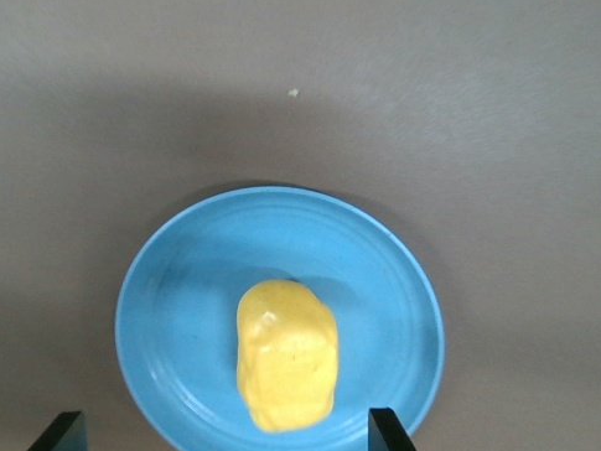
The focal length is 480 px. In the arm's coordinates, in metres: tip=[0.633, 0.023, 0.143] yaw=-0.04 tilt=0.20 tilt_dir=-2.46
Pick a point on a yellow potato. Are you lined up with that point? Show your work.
Yellow potato: pixel (288, 341)
Spot straight below the gripper: (270, 296)
Gap right in the image ≈ 0.012 m
Gap up in the image ≈ -0.019 m
Image right, in the arm's axes = (cos(yaw), sin(yaw)) = (cos(-0.04), sin(-0.04)) = (0.999, -0.040)
Image up, in the arm's axes = (-sin(yaw), cos(yaw)) = (0.040, 0.999)
Move = gap right × image right + gap up × image up = 0.012 × (0.999, -0.040) + (-0.019) × (0.040, 0.999) = (0.011, -0.019) m
Goal = tip + move = (0.633, 0.023) + (0.011, -0.019) = (0.644, 0.004) m
Length of the move = √(0.011² + (-0.019)²) = 0.022 m
Lined up (within 0.02 m)? 0.022 ≥ 0.02, so no
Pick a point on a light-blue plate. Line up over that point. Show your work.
Light-blue plate: pixel (244, 237)
Spot straight below the gripper: (270, 296)
Gap right in the image ≈ -0.019 m
Gap up in the image ≈ 0.029 m
Image right, in the arm's axes = (cos(yaw), sin(yaw)) = (cos(-0.04), sin(-0.04)) = (0.999, -0.040)
Image up, in the arm's axes = (-sin(yaw), cos(yaw)) = (0.040, 0.999)
Move = gap right × image right + gap up × image up = -0.019 × (0.999, -0.040) + 0.029 × (0.040, 0.999) = (-0.018, 0.030) m
Goal = tip + move = (0.633, 0.023) + (-0.018, 0.030) = (0.615, 0.053) m
Length of the move = √((-0.018)² + 0.030²) = 0.035 m
Lined up before moving (within 0.02 m)? 0.035 ≥ 0.02, so no
